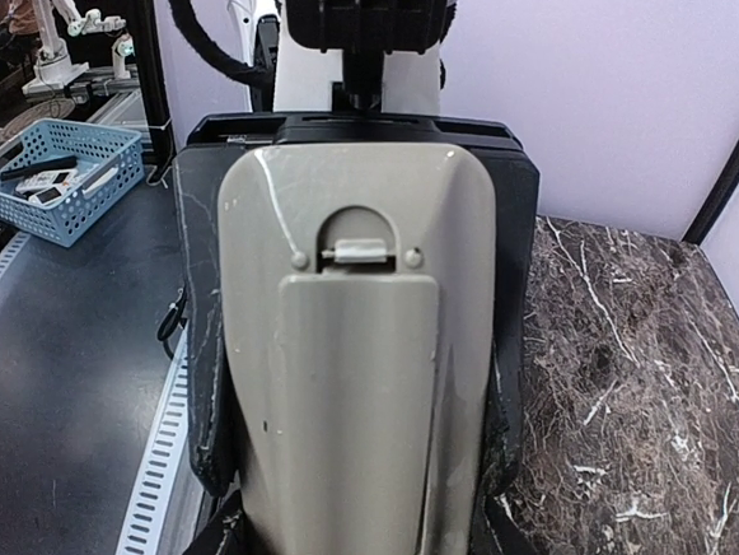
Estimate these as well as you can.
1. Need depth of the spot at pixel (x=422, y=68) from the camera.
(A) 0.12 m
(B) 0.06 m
(A) 0.12 m
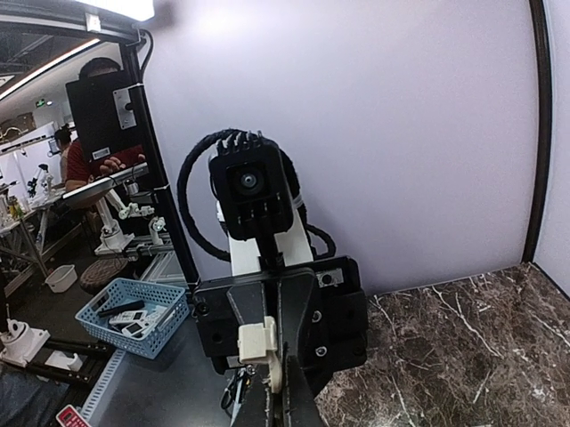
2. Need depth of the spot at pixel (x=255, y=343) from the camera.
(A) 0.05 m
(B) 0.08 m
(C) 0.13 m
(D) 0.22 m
(B) 0.08 m
